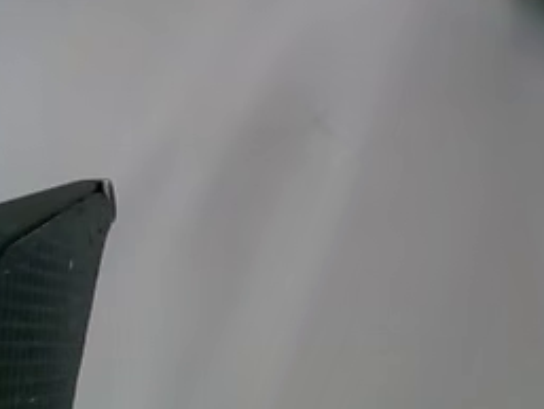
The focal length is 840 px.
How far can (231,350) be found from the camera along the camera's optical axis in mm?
178

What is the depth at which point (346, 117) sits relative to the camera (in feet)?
0.702

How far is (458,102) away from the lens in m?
0.213

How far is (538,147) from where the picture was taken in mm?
202

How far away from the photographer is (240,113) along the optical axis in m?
0.218

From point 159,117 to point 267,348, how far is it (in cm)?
7.2

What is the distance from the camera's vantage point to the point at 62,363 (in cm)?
8.9

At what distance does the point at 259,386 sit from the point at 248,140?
6.6 cm

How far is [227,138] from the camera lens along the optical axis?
21.4 cm

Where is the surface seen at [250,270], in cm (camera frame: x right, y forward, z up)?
(-0.4, 19.0, -1.4)

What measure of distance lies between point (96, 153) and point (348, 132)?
2.48 inches

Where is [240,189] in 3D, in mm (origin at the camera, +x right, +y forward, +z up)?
(-7, 204, 4)

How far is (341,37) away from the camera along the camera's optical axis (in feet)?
0.765

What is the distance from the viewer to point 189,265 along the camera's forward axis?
19.2 centimetres

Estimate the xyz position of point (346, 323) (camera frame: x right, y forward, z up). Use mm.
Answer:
(16, 180, -25)
